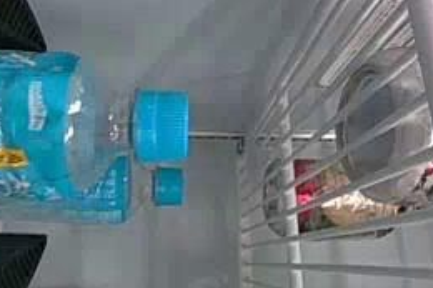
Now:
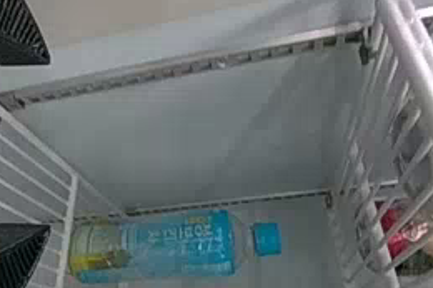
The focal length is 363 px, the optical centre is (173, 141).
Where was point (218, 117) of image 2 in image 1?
[131, 30]
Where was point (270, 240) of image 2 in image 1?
[172, 189]
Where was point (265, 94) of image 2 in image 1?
[196, 9]
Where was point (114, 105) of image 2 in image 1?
out of view
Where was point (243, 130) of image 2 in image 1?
[161, 54]
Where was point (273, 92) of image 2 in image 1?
[207, 9]
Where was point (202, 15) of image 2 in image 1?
out of view
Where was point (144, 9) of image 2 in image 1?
out of view
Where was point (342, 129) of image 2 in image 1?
[274, 71]
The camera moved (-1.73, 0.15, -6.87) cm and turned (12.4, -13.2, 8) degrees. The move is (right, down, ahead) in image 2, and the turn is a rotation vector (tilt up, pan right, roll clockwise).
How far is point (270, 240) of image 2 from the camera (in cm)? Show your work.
In image 1: (172, 189)
Lens distortion: small
Without the rotation = (172, 189) rotated by (-12.4, 13.2, -8) degrees = (273, 269)
Disparity in y = 269 - 240 = 29 px
Pixels from centre = 269 - 141 = 128 px
Depth = (focal length · move down - pixels from centre · move ahead) / disparity = (363 · 0.15 - 128 · (-6.87)) / 29 = (54.45 - (-879.36)) / 29 = 933.81 / 29 = 32.2 cm
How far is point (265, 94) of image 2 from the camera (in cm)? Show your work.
In image 1: (196, 9)
Lens distortion: small
Without the rotation = (196, 9) rotated by (-12.4, 13.2, -8) degrees = (266, 82)
Disparity in y = 82 - 94 = -12 px
Pixels from centre = 82 - 141 = -59 px
Depth = (focal length · move down - pixels from centre · move ahead) / disparity = (363 · 0.15 - (-59) · (-6.87)) / (-12) = (54.45 - 405.33) / (-12) = -350.88 / (-12) = 29.2 cm
